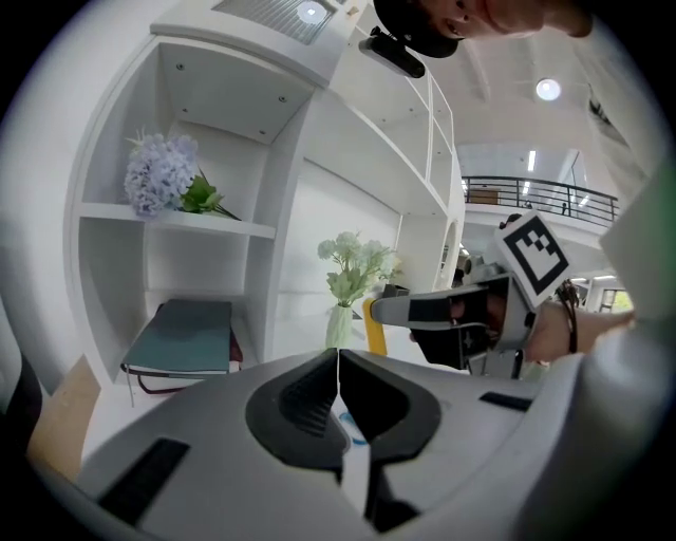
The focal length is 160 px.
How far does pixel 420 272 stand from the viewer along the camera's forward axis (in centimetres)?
72.8

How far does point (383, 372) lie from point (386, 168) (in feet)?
1.616

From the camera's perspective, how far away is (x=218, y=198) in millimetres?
192

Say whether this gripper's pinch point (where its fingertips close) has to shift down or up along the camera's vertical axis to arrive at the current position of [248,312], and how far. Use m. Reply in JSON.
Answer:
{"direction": "down", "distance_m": 0.042}

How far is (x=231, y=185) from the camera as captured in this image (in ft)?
1.053

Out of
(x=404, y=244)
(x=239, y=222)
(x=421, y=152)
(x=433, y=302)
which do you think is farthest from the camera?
(x=404, y=244)

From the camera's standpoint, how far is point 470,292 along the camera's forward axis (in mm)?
106

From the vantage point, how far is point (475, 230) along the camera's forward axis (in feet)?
11.909

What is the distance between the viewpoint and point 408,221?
782 millimetres

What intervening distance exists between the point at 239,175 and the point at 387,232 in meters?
0.662

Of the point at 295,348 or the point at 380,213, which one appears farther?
the point at 380,213

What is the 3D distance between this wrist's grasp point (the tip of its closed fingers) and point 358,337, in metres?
0.395

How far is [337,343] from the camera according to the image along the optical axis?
34.4 centimetres

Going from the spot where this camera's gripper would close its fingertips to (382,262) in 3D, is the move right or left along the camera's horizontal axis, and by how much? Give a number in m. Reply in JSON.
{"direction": "right", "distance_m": 0.079}

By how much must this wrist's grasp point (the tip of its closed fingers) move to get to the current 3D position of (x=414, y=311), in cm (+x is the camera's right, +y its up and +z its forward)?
(5.9, 1.7, 2.1)

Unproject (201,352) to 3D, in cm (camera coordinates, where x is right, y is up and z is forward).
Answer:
(-19.6, -11.8, 17.2)

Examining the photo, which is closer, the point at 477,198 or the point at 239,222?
the point at 239,222

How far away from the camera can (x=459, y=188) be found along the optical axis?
64.09 inches

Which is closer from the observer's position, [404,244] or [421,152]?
[421,152]

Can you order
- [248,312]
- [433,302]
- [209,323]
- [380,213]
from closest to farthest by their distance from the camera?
[433,302] → [209,323] → [248,312] → [380,213]

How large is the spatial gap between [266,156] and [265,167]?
0.050 m

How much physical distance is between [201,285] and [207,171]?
280 mm

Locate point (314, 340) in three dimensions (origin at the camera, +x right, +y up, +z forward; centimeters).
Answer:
(-6.5, -19.1, 40.9)

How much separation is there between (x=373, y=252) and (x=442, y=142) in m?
0.702

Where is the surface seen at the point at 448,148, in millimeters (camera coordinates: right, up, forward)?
(512, 570, 546)

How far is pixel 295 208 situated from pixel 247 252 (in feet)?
0.620

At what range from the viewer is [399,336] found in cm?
52.6
